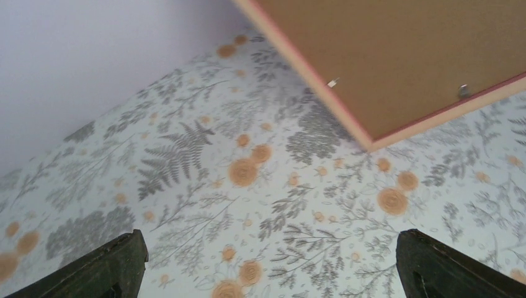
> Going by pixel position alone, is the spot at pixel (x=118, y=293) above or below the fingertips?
below
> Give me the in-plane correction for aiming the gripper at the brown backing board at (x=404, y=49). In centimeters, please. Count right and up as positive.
16, 4
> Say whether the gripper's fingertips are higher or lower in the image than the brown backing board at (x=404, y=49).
lower
